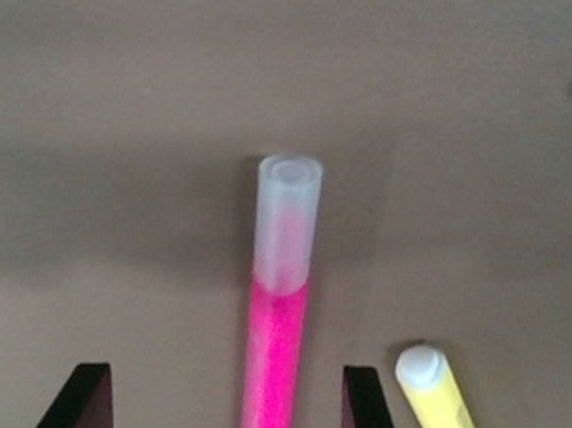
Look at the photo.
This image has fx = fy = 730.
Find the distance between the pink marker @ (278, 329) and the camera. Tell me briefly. The pink marker @ (278, 329) is at a depth of 20.8 centimeters.
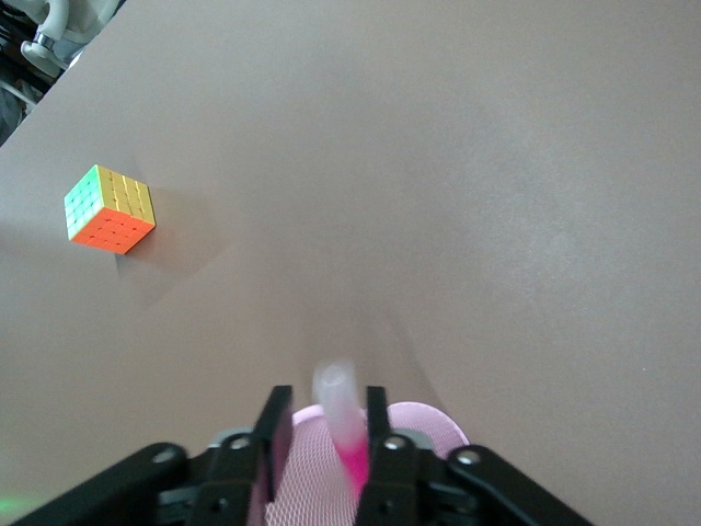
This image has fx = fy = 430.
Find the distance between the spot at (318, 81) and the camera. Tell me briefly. The spot at (318, 81) is at a depth of 37.9 centimeters.
